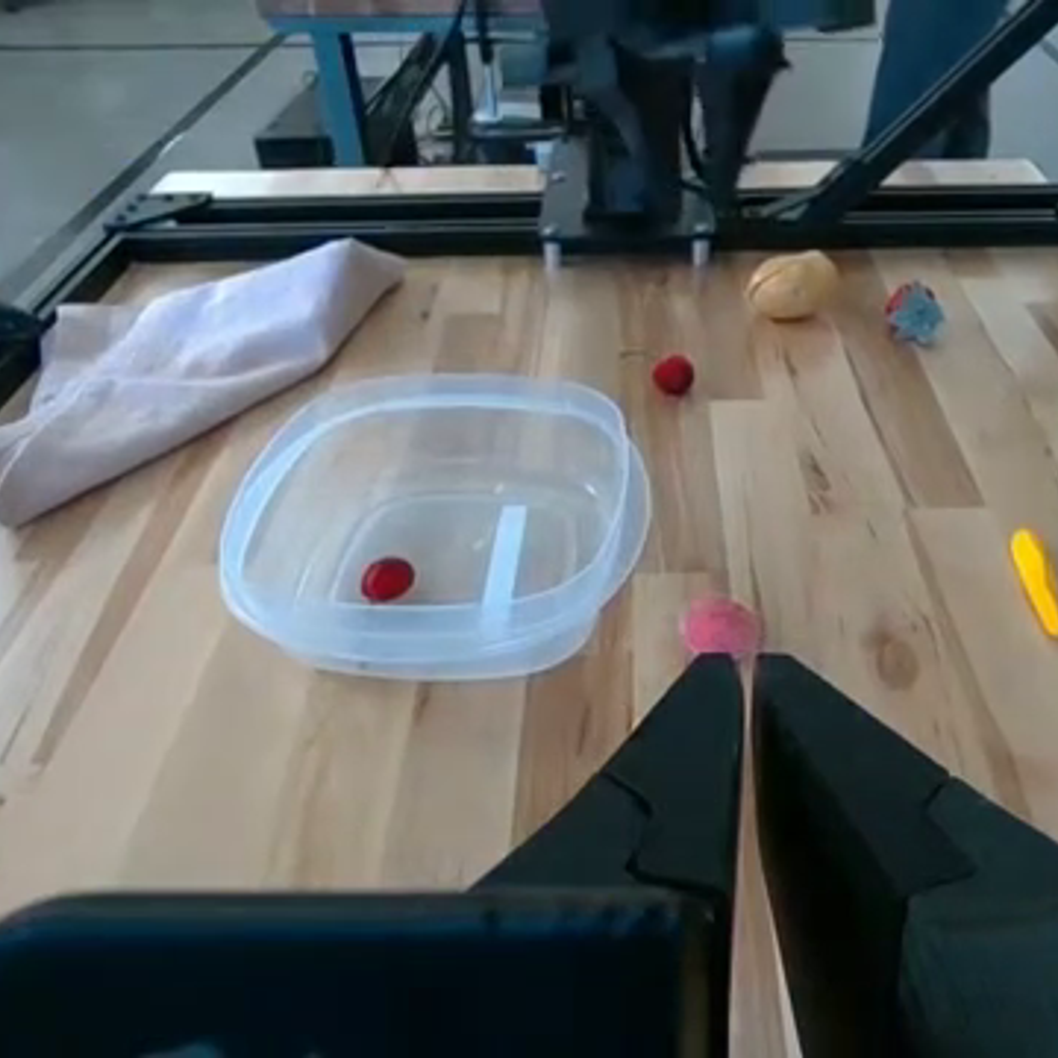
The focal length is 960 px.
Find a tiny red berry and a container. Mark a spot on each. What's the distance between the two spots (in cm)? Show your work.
Tiny red berry: at (389, 574), depth: about 42.5 cm
Container: at (468, 474), depth: about 49.6 cm
Offset in the image plane: about 5.3 cm
Depth offset = 49.6 - 42.5 = 7.1 cm
Straight-line distance = sqrt(offset in the image plane^2 + depth offset^2) = sqrt(5.3^2 + 7.1^2) = 8.9 cm
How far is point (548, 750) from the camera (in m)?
0.363
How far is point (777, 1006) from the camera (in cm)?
28.9
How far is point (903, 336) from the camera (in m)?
0.603
